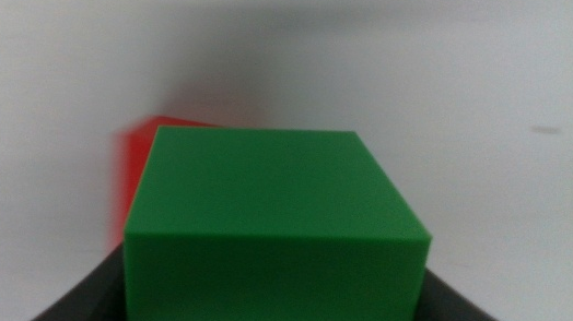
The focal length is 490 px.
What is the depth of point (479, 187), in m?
0.208
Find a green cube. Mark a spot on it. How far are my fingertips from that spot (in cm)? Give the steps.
Where the fingertips would meet: pixel (251, 280), depth ≈ 11.9 cm
Green cube: pixel (273, 234), depth ≈ 8.3 cm
Forward = object depth - fingertip depth = 8.3 - 11.9 = -3.6 cm
Right of the fingertips ≈ 0.1 cm
Down from the fingertips ≈ -1.8 cm
Total distance = sqrt(forward^2 + right^2 + down^2) = sqrt((-3.6)^2 + 0.1^2 + (-1.8)^2) = 4.0 cm
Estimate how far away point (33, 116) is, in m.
0.214
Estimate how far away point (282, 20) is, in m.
0.202
